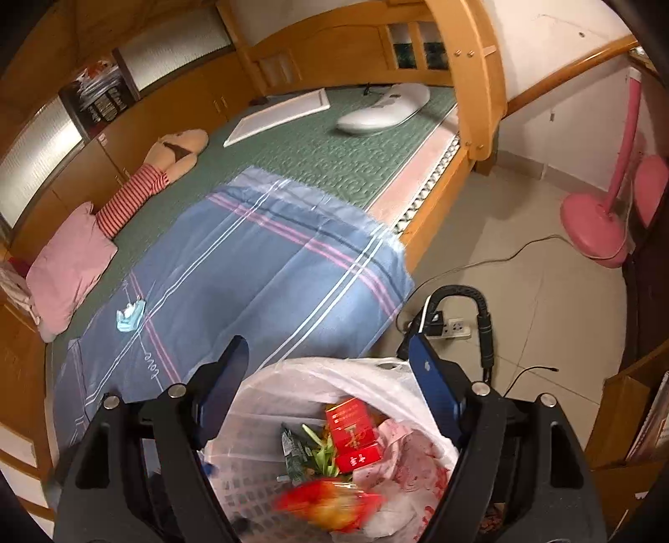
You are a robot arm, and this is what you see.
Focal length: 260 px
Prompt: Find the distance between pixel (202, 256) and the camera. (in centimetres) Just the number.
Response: 52.0

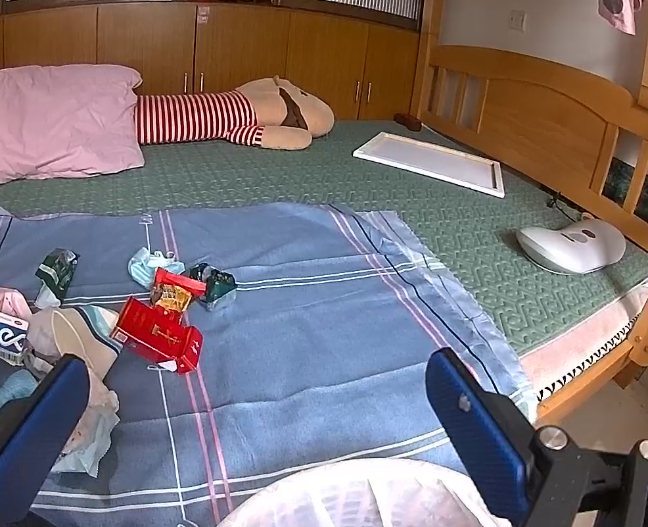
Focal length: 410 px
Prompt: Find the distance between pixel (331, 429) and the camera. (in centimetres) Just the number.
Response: 40.3

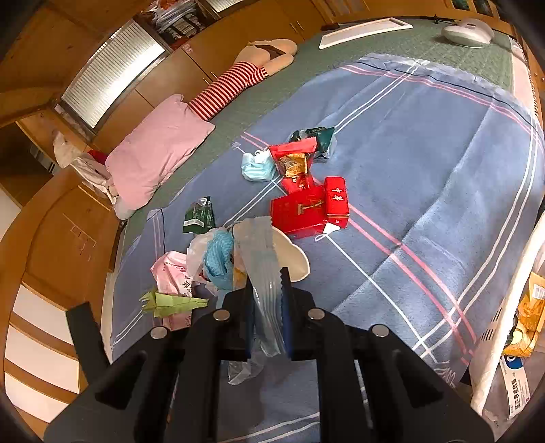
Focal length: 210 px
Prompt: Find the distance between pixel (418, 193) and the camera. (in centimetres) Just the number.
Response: 18.9

